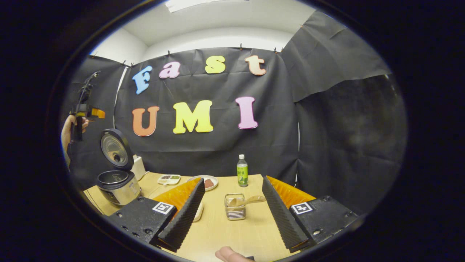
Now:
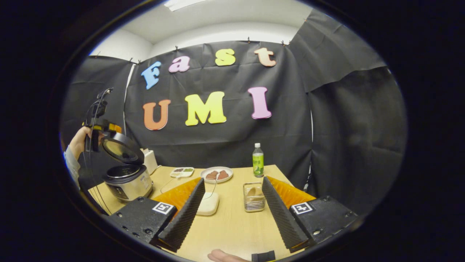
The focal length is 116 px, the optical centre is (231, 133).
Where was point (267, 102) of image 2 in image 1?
[254, 112]
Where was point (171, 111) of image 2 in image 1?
[160, 118]
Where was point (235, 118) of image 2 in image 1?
[222, 127]
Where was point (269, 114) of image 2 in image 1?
[255, 124]
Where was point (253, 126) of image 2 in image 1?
[239, 135]
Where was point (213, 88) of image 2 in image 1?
[201, 96]
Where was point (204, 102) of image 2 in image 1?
[192, 111]
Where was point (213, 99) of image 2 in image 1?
[200, 108]
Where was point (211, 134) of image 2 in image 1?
[198, 143]
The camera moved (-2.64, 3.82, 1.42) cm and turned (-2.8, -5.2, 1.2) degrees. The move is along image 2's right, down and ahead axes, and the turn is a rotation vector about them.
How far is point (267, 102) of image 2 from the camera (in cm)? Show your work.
In image 1: (254, 112)
Lens distortion: too large to triangulate
Depth ≈ 88.8 cm
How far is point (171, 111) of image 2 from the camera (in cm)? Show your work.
In image 1: (160, 118)
Lens distortion: too large to triangulate
Depth ≈ 91.7 cm
